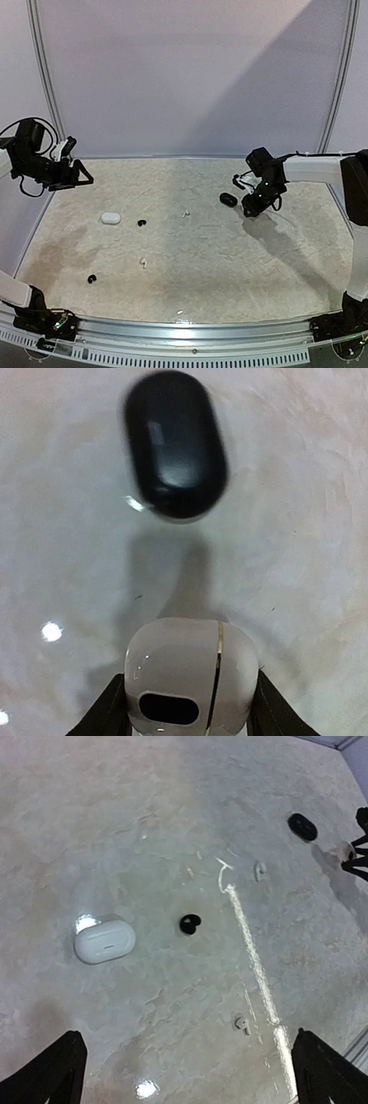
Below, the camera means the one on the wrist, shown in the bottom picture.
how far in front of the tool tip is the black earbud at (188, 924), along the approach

236 millimetres

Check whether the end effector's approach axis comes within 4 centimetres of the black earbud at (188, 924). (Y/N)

N

